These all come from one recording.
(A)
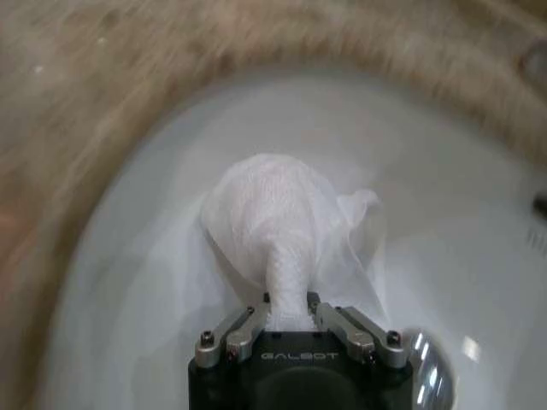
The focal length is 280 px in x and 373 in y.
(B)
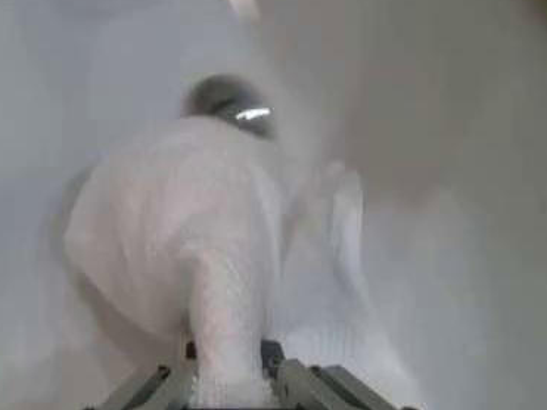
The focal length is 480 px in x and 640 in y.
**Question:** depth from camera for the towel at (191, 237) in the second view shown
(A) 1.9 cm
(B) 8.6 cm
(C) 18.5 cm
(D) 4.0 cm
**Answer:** C

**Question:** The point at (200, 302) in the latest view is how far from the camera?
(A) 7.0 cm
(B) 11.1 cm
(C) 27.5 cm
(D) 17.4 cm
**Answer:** D

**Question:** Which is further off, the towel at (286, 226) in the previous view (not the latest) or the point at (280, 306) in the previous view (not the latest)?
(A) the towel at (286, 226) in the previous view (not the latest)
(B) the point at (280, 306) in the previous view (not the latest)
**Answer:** A

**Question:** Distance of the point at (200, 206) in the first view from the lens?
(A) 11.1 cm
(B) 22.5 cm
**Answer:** B

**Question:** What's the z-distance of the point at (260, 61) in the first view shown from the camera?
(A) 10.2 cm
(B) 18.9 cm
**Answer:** B

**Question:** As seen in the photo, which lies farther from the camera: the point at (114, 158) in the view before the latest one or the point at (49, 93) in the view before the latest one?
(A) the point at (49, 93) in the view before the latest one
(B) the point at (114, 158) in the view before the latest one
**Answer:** B

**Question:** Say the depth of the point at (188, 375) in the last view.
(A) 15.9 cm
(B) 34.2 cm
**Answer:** A

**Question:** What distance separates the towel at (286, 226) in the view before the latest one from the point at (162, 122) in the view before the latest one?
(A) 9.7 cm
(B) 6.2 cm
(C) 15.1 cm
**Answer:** A

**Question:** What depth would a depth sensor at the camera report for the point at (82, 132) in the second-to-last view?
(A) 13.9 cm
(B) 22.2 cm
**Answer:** A

